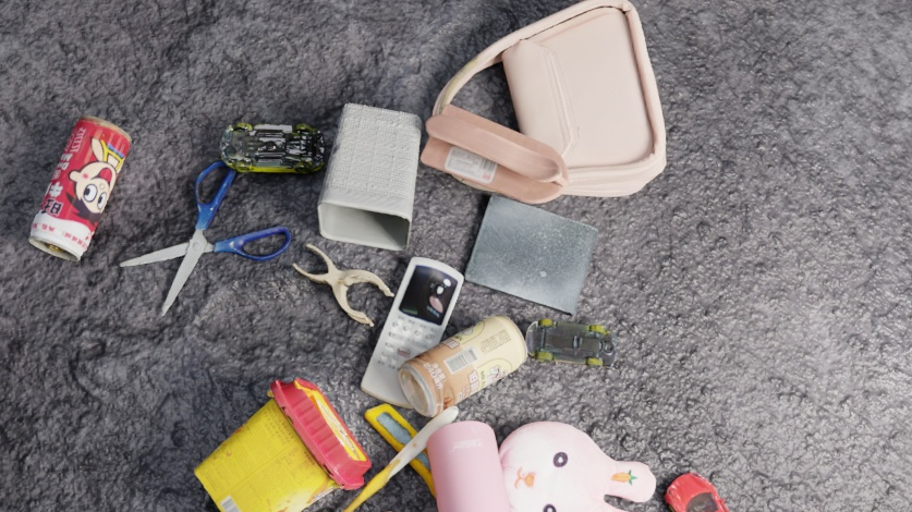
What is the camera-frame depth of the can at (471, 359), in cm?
95.7
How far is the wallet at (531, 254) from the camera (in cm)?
102.0
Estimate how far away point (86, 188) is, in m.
0.943
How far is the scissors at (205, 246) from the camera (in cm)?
99.3
